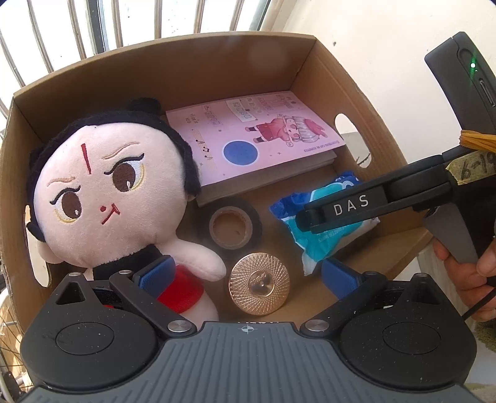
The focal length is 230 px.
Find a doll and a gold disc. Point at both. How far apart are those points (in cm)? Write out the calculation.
Doll: at (117, 198), depth ≈ 13.8 cm
Gold disc: at (259, 283), depth ≈ 20.0 cm
Difference in the image plane ≈ 12.2 cm
Depth difference = 20.0 − 13.8 = 6.2 cm
Distance = √(difference in the image plane² + depth difference²) = √(12.2² + 6.2²) = 13.7 cm
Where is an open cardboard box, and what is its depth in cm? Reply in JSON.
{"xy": [186, 66], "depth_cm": 20.5}
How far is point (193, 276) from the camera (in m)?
0.18
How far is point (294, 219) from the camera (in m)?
0.22
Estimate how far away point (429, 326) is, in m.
0.05
